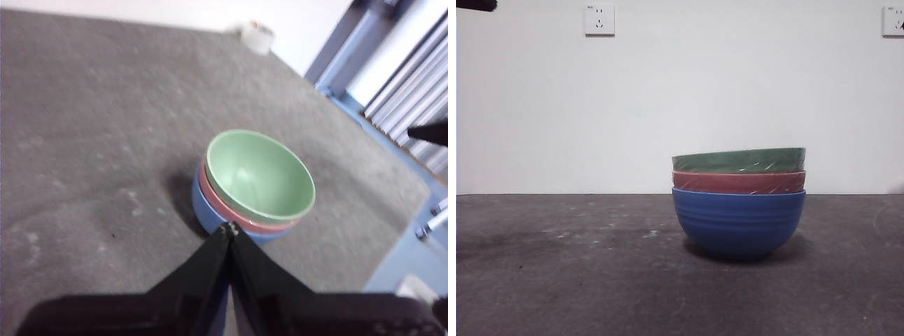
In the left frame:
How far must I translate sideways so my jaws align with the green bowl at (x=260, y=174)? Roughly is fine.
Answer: 5 centimetres to the right
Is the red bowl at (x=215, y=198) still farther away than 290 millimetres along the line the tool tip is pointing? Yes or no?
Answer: No
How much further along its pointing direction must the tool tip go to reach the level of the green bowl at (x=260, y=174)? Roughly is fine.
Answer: ~34 centimetres
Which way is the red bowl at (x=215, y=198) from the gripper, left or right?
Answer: Left
